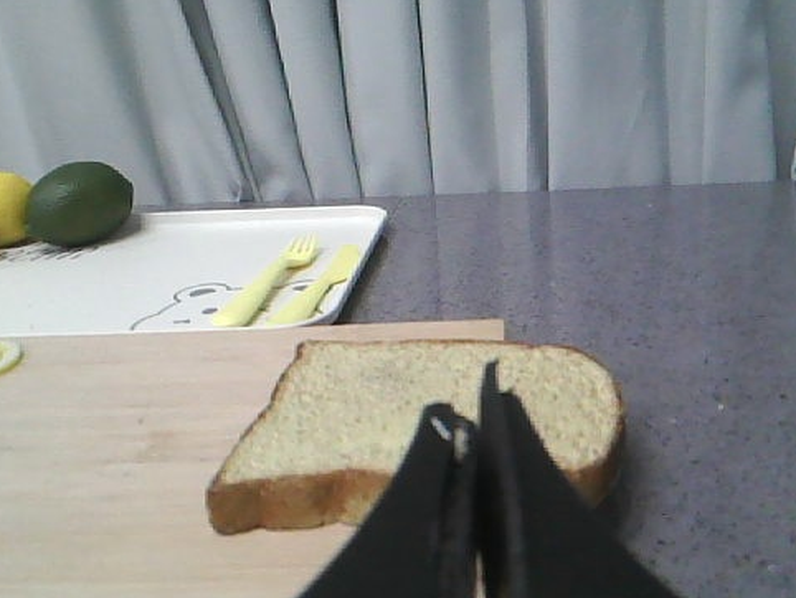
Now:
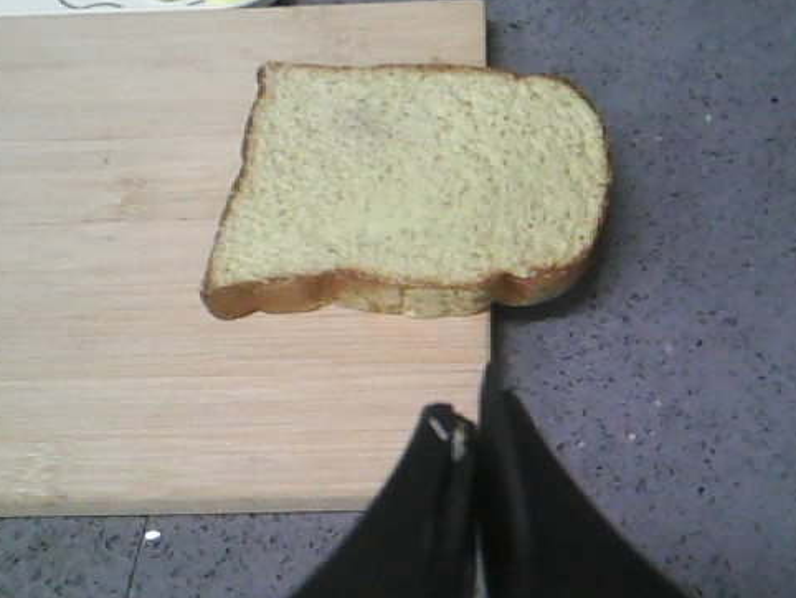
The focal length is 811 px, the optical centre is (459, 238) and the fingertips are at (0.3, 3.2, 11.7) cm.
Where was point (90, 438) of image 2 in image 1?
out of view
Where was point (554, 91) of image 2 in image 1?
[566, 356]
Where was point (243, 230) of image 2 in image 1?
[260, 444]
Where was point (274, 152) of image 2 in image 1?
[302, 393]
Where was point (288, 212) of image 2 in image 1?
[306, 431]
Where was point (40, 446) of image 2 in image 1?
out of view
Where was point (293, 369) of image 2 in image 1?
[285, 576]
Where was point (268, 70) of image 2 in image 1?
[307, 344]
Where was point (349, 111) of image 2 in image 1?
[376, 367]
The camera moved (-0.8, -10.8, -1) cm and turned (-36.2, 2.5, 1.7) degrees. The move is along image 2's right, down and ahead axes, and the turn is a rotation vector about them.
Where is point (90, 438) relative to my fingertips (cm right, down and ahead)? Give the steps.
In image 1: out of view, so can't triangulate
Depth ≈ 26.7 cm
Right of the camera ≈ -12.0 cm
Down from the camera ≈ 6.5 cm
From the fingertips = (right, down, depth) − fingertips = (-12.0, 6.5, 26.7) − (0.3, 3.2, 11.7) = (-12.3, 3.3, 15.0) cm
If I closed now, would that point be between the fingertips? no
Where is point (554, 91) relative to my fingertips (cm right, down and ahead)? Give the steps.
In image 1: (566, 356)
Lens distortion: small
Corrected for the turn = (566, 356) rotated by (36.2, -2.5, -1.7) degrees = (535, -194)
Parallax in y = -194 − 91 = -285 px
Pixels from centre = -194 − 238 = -432 px
Depth = (focal length × move down − pixels from centre × move ahead) ÷ parallax = (811 × (-10.8) − (-432) × (-1)) ÷ (-285) = (-8758.8 − 432) ÷ (-285) = -9190.8 ÷ (-285) = 32.2 cm
Right of the camera = (x − centre x) × depth ÷ focal length = (554 − 459) × 32.2 ÷ 811 = 3.8 cm
Down from the camera = (y − centre y) × depth ÷ focal length = (91 − 238) × 32.2 ÷ 811 = -5.8 cm
From the fingertips = (right, down, depth) − fingertips = (3.8, -5.8, 32.2) − (0.3, 3.2, 11.7) = (3.5, -9.0, 20.5) cm
If I closed now, would that point be between the fingertips? no
